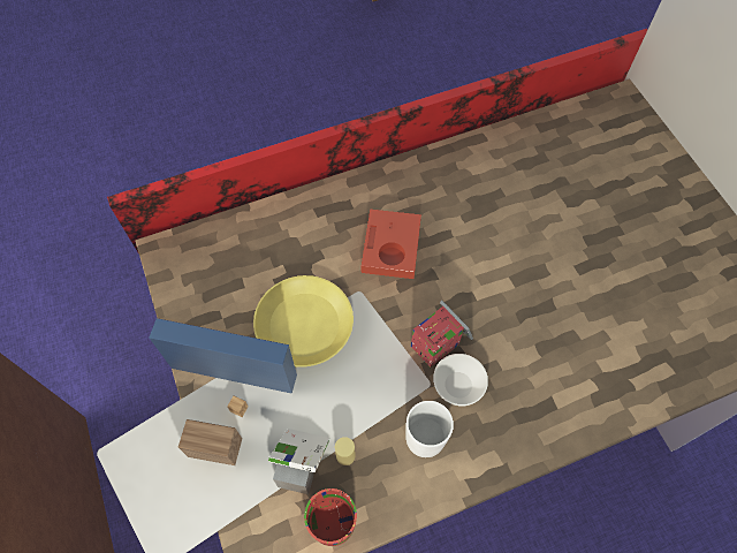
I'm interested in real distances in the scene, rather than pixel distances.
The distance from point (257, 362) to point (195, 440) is 15.0 cm.
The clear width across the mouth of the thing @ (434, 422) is 6.5 cm.
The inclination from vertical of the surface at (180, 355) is 0°.
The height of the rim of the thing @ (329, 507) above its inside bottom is 5.6 cm.
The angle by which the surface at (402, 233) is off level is 0°.
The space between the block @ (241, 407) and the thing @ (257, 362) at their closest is 3.1 cm.
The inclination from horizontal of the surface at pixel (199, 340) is 1°.
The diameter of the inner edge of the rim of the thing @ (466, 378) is 8.4 cm.
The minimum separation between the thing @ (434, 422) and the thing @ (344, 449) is 8.1 cm.
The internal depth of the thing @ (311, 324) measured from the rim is 2.0 cm.
